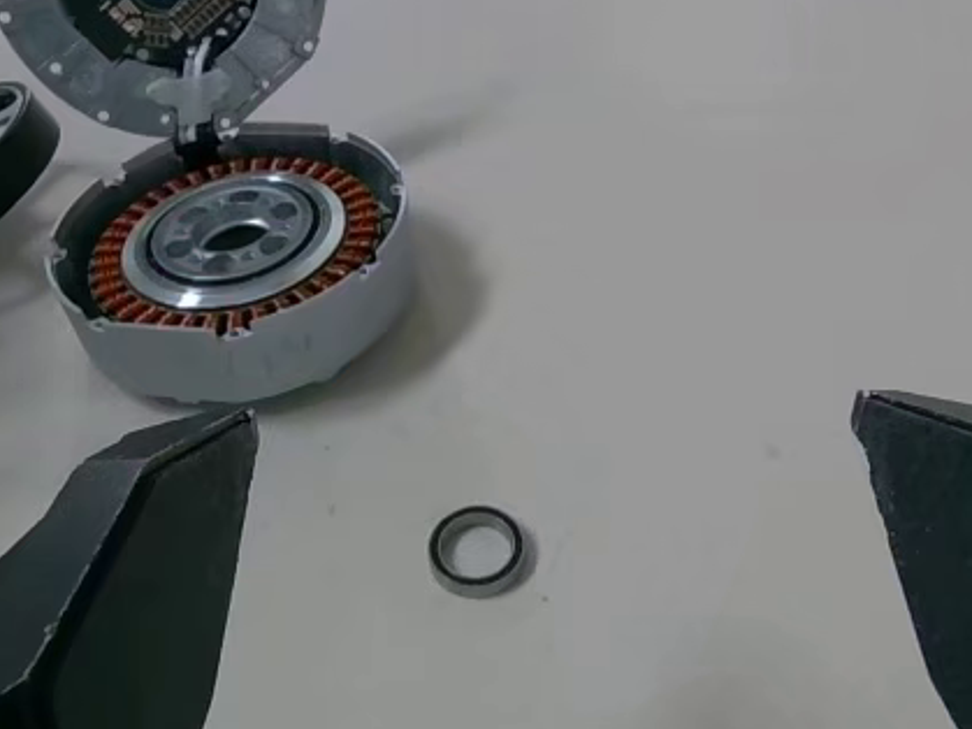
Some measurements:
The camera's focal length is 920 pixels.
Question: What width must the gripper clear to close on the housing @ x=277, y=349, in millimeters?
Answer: 91 mm

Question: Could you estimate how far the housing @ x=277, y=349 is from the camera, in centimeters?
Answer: 21.6 cm

